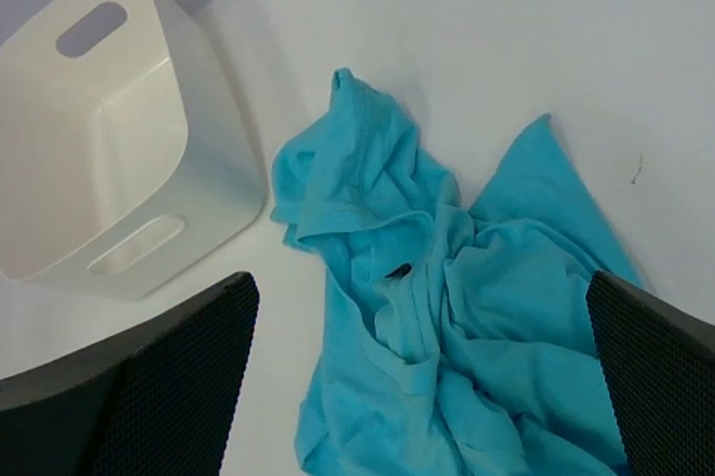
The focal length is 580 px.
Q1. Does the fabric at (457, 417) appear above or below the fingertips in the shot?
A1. below

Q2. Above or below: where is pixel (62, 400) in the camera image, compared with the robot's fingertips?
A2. below

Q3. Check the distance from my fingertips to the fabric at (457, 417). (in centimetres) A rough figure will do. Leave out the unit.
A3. 20

